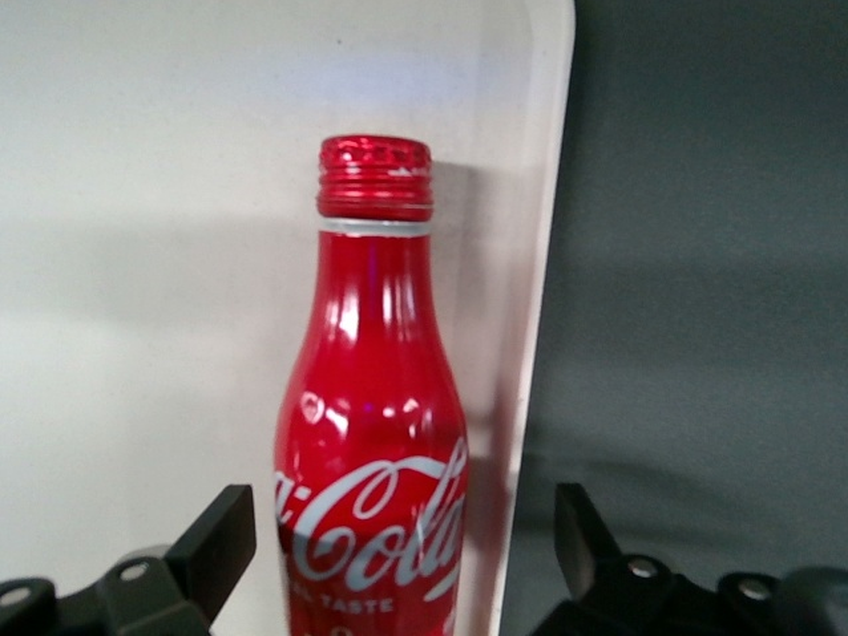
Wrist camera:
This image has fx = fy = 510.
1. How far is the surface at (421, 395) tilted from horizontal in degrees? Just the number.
46
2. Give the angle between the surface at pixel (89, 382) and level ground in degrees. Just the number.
0
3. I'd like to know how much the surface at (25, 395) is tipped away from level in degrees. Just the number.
1
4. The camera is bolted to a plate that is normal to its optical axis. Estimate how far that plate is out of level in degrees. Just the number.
12
